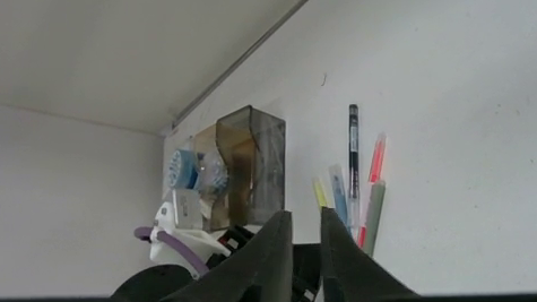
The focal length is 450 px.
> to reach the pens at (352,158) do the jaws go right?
Yes
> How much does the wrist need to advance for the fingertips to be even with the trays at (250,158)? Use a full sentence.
The forward offset of the trays at (250,158) from the gripper's fingertips along the approach axis is 11.8 inches.
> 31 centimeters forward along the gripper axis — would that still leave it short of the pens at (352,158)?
No
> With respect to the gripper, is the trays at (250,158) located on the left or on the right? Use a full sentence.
To reach the trays at (250,158), the hand has to go left.
